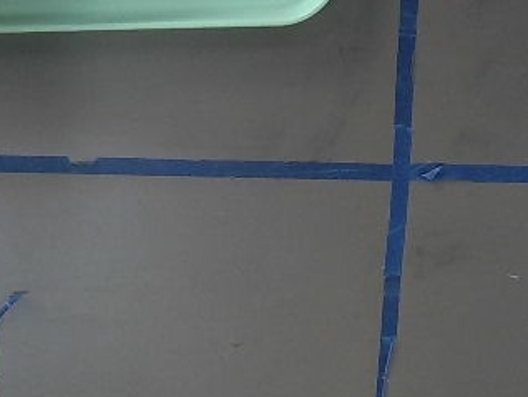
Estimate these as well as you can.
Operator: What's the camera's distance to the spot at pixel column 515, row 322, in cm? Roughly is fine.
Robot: About 46 centimeters.
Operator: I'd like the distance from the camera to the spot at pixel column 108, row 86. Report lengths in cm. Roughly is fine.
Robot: About 43 centimeters.
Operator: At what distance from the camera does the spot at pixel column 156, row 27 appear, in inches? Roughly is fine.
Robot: About 16 inches.
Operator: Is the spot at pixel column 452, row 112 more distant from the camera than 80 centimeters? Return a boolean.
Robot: False
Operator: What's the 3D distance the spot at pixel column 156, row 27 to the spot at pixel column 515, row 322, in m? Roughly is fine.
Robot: About 0.27 meters.
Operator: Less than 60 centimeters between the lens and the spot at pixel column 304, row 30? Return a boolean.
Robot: True
